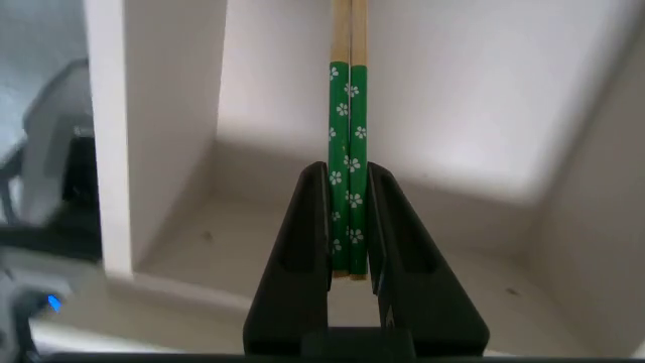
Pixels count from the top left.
Roughly how far is the point at (499, 216) from the point at (50, 163) in the actual scene, in cm? Number only.
67.0
In terms of distance from the camera, by what margin does the point at (50, 163) exceed the point at (585, 33), in cm? Number only.
26.8
How much distance lies between the point at (585, 33) and the point at (305, 154), point to point, in cm? Number only.
26.5
